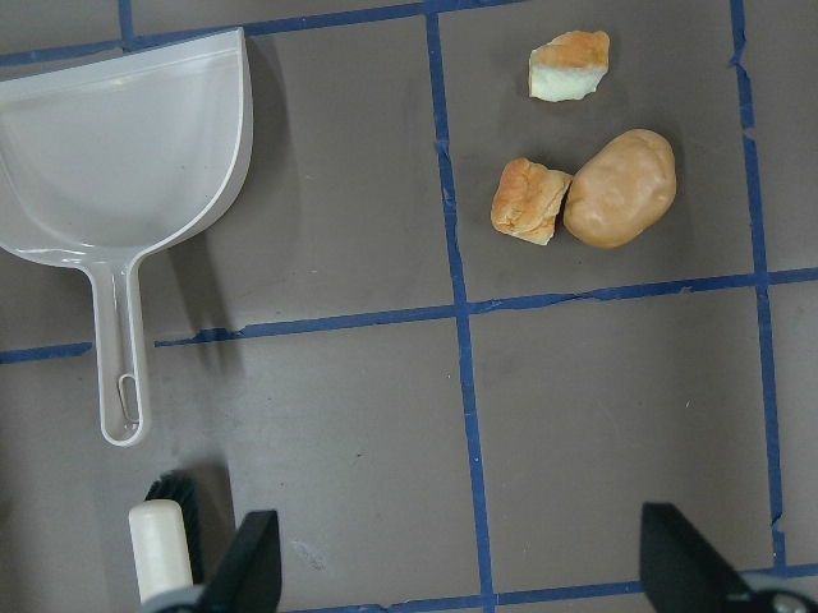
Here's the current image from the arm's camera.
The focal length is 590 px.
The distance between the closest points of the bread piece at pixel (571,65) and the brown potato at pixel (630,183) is 0.042 m.
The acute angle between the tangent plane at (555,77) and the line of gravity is 35 deg.
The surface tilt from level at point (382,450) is 0 deg.
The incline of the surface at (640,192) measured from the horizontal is 7 deg.
